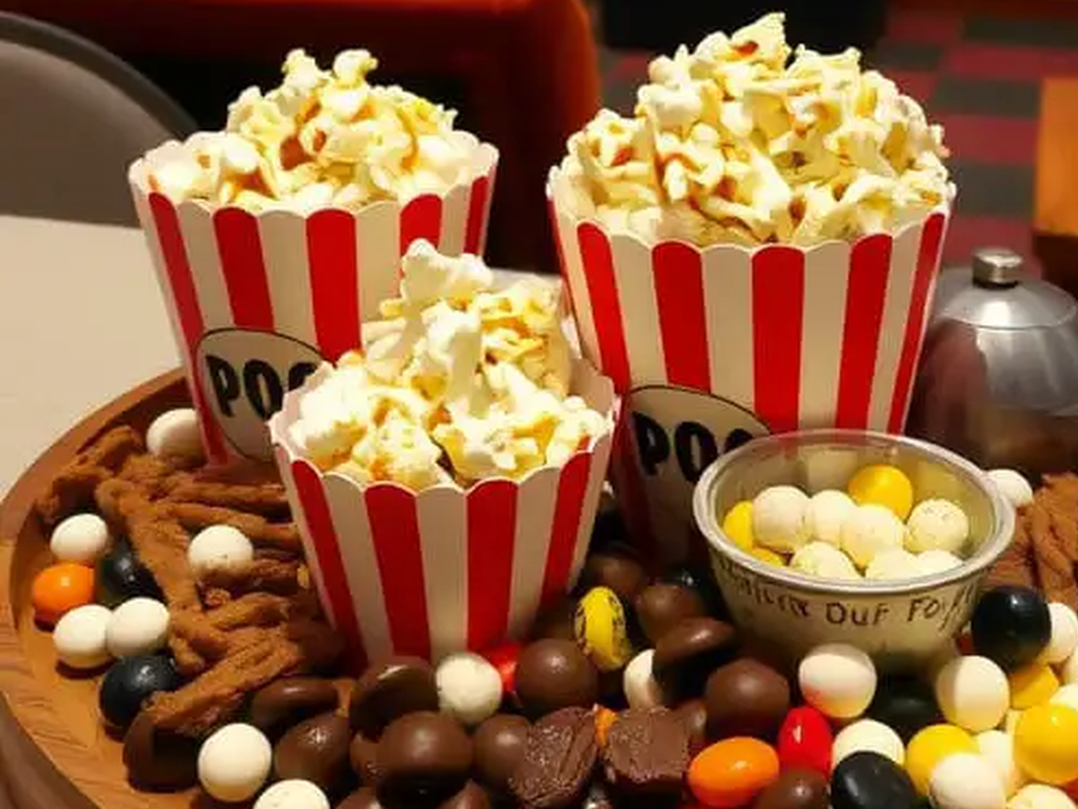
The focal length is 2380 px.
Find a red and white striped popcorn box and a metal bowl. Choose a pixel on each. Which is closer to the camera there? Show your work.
Red and white striped popcorn box: pixel (742, 348), depth ≈ 66.4 cm
Metal bowl: pixel (849, 600), depth ≈ 59.1 cm
Comparison: 59.1 < 66.4
Answer: metal bowl
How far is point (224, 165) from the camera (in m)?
0.696
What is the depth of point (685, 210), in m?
0.651
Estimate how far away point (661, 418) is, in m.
0.684
